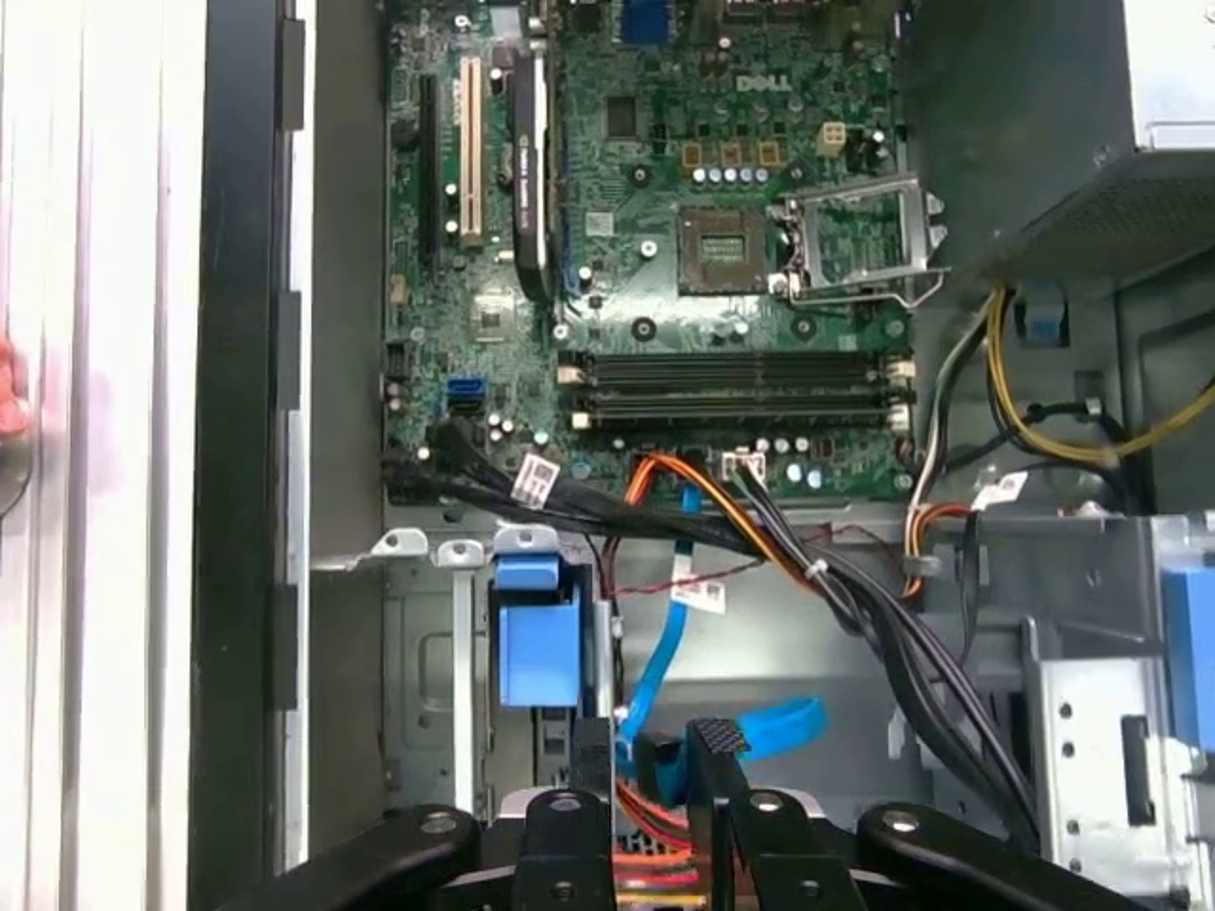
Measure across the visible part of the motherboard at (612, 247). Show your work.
True span ≈ 24.5 cm
Edges: (391, 244), (931, 252)
Apparent span = √((931 - 391)² + (252 - 244)²) = 540 px
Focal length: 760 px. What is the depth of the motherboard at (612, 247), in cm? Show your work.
Distance from the camera = focal length · true span / apparent span = 760 · 24.5 / 540 = 34.5 cm
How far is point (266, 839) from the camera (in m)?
0.182
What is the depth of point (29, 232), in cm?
37.2
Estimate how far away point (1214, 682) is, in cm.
18.9
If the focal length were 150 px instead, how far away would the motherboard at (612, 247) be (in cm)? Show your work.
Distance from the camera = focal length · true span / apparent span = 150 · 24.5 / 540 = 6.8 cm
